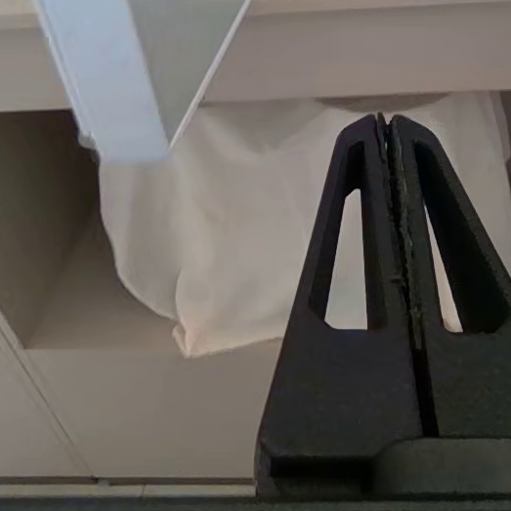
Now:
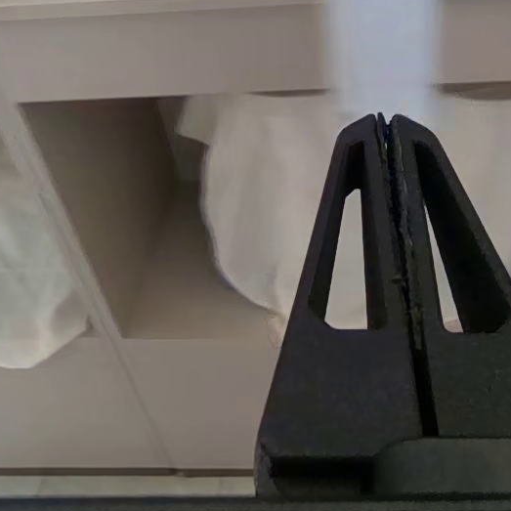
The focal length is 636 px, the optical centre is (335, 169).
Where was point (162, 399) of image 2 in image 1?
[72, 408]
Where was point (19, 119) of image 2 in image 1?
out of view
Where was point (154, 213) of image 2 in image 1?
[68, 223]
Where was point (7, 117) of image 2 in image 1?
out of view
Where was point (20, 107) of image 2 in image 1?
out of view
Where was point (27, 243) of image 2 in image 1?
out of view
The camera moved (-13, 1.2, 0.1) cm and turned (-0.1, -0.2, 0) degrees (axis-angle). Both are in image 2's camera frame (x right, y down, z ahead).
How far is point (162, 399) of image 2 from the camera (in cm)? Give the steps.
Match in image 1: (72, 408)
Lens distortion: small
With the camera's turn undone = (72, 408) rotated by (0.1, 0.2, 0) degrees = (75, 406)
Parallax in x = 75 - 162 = -87 px
Pixels from centre = 75 - 335 = -260 px
Depth = (focal length × move right - pixels from centre × move ahead) / parallax = (636 × (-13) - (-260) × 0.1) / (-87) = (-8268 - (-26)) / (-87) = -8242 / (-87) = 94.7 cm
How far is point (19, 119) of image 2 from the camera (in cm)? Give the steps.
Match in image 1: out of view, so can't triangulate
Depth by eye ≈ 63.7 cm
